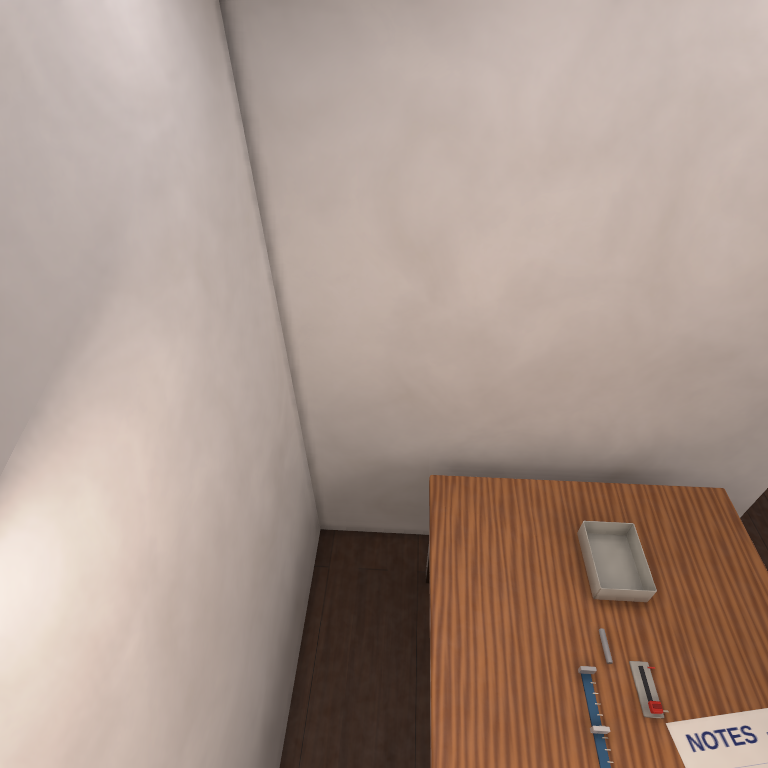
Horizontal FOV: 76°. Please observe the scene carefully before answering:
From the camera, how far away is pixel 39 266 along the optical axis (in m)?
0.55

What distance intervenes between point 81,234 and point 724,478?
2.30 m

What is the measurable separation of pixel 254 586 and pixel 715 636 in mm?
1313

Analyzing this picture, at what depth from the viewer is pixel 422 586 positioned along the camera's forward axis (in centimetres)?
224.0

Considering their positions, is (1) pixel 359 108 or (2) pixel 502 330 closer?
(1) pixel 359 108

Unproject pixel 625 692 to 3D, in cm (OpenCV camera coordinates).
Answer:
(63.5, 81.1, 128.5)

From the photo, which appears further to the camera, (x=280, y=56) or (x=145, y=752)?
(x=280, y=56)

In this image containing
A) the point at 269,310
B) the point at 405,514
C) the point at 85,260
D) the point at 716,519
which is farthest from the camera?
the point at 405,514

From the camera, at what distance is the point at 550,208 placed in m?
1.26

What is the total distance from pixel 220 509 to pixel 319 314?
2.234 ft

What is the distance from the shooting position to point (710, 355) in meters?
1.55

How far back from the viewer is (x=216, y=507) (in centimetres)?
108.8

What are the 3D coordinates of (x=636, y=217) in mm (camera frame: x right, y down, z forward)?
(652, -430, 1262)

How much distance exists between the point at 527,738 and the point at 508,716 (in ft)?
0.20

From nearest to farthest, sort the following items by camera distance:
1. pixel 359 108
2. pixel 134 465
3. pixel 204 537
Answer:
1. pixel 134 465
2. pixel 204 537
3. pixel 359 108

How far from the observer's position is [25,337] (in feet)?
1.74

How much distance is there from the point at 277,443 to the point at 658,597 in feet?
4.12

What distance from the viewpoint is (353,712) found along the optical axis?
1887 mm

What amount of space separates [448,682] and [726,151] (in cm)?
148.9

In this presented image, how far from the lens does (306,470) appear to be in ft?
6.75

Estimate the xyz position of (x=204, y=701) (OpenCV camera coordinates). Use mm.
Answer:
(-389, 689, 1059)

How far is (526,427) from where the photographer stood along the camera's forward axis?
72.43 inches

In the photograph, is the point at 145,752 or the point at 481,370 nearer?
the point at 145,752
